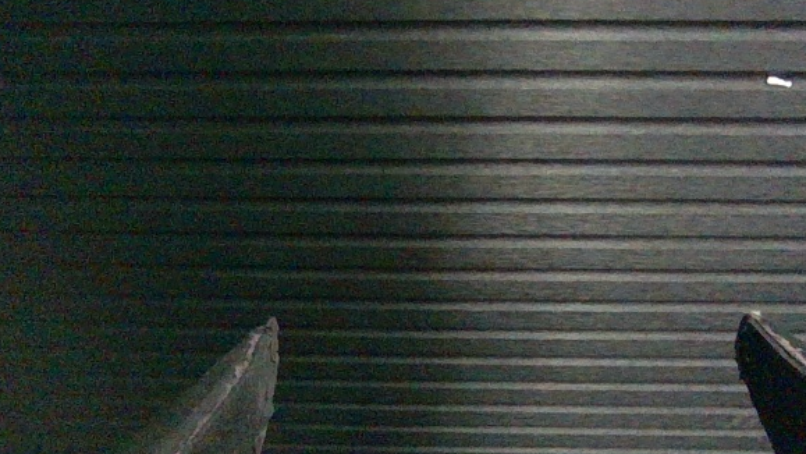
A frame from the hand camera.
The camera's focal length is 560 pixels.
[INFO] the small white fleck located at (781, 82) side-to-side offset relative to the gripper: right 146mm
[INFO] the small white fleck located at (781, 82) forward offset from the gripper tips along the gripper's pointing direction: 185mm
